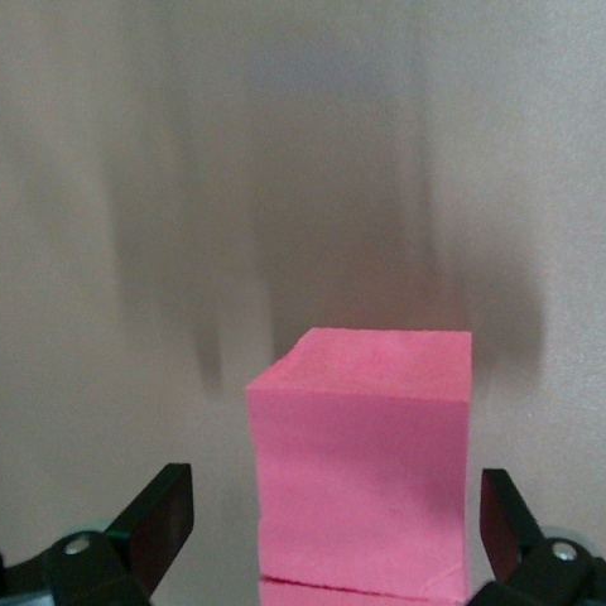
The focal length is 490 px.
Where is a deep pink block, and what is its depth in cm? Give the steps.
Pixel: (360, 415)
Edge pixels: (258, 463), (466, 466)
Span in the image = √((466 − 258)² + (466 − 463)²) = 208 px
Actual span ≈ 5.7 cm
Distance = focal length × actual span ÷ span in the image = 490 × 5.7 ÷ 208 = 13.4 cm
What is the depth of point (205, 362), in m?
0.198
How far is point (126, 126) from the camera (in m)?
0.182
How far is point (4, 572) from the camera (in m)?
0.101
